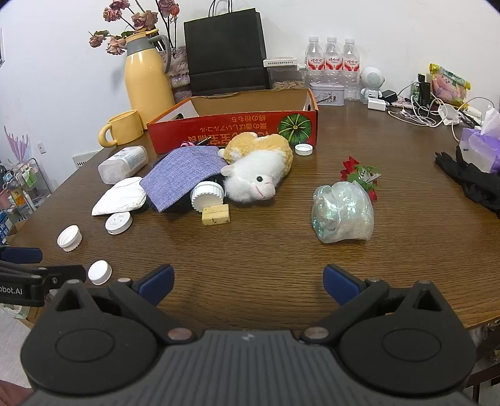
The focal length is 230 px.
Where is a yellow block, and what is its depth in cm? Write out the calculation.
Location: (214, 215)
Opposite edges: (202, 216), (229, 213)
Apparent size = √((229 - 202)² + (216 - 213)²) = 27 px
Actual size ≈ 3.1 cm
Depth = focal length · actual size / apparent size = 230 · 3.1 / 27 = 26.4 cm
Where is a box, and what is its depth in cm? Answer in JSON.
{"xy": [219, 117], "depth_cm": 38.1}
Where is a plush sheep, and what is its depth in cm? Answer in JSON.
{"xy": [259, 162], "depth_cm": 26.9}
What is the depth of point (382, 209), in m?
0.25
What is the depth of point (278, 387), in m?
0.04
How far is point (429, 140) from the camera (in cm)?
40.9
